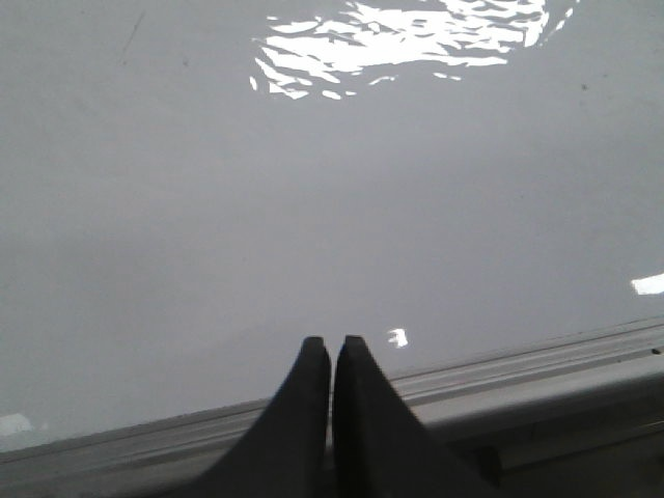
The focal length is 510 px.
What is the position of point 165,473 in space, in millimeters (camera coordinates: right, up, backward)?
(-46, -67, -141)

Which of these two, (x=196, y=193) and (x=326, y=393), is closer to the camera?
(x=326, y=393)

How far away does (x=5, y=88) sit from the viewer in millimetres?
161

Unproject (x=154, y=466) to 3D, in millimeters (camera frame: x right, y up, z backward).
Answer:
(-49, -66, -143)

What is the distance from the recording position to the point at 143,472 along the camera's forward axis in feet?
0.464

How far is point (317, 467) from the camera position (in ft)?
0.220

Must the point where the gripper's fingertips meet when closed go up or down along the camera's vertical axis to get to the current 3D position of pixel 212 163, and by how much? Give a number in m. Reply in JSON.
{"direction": "up", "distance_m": 0.054}

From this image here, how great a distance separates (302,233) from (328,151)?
0.101ft

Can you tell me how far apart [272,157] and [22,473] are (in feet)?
0.377

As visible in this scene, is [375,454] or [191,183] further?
[191,183]

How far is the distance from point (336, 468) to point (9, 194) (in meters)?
0.127

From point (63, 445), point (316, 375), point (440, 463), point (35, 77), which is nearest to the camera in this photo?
point (440, 463)

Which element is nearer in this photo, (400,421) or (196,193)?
(400,421)

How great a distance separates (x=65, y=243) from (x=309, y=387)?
0.108 metres

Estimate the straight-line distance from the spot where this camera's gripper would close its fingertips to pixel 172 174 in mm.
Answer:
87

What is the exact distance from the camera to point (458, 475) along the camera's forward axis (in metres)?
0.066

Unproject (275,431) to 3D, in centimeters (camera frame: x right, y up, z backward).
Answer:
(-0.8, -3.0, -7.5)

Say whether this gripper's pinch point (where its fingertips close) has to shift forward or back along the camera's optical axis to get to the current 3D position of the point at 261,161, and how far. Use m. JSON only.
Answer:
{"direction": "forward", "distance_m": 0.054}

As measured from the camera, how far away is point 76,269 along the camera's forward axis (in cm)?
15.8

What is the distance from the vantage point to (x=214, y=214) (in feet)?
0.539

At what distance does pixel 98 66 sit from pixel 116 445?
0.120m

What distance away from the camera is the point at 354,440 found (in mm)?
78

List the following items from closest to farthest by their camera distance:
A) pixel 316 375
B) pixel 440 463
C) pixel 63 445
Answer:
pixel 440 463
pixel 316 375
pixel 63 445

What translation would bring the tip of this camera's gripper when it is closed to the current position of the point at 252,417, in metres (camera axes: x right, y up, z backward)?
(-0.023, -0.022, -0.032)

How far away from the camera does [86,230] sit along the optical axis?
0.161 metres

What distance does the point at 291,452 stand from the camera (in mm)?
70
